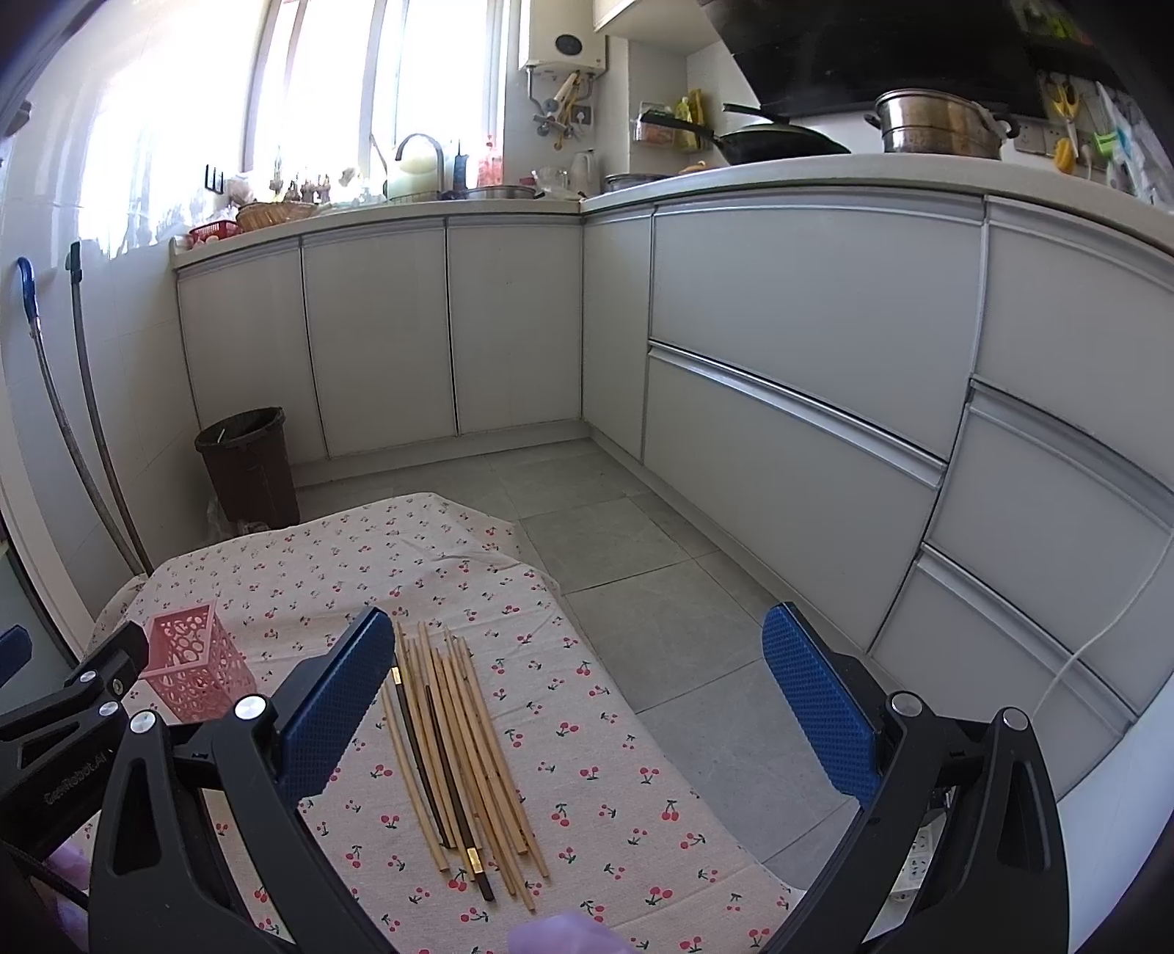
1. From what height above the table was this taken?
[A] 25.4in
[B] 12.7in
B
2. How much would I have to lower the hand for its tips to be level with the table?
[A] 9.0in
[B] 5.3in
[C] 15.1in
A
